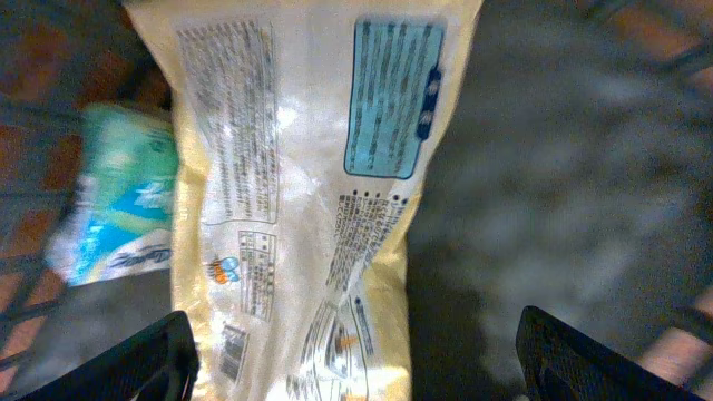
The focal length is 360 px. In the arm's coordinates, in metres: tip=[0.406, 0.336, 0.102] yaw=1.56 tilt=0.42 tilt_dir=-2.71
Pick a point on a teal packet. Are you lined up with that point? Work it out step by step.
Teal packet: pixel (109, 243)
Going straight down, the gripper lands at: (385, 261)
Error right in the image ≈ -0.103 m
Error up in the image ≈ 0.013 m
Image right, in the arm's axes = (cos(yaw), sin(yaw)) = (cos(1.56), sin(1.56)) = (0.011, 1.000)
Image up, in the arm's axes = (-sin(yaw), cos(yaw)) = (-1.000, 0.011)
Move = error right × image right + error up × image up = -0.103 × (0.011, 1.000) + 0.013 × (-1.000, 0.011) = (-0.014, -0.103) m
Goal = tip + move = (0.406, 0.336) + (-0.014, -0.103) = (0.392, 0.233) m
Distance to move = √((-0.014)² + (-0.103)²) = 0.104 m
Lined up (within 0.02 m)? 0.104 ≥ 0.02, so no
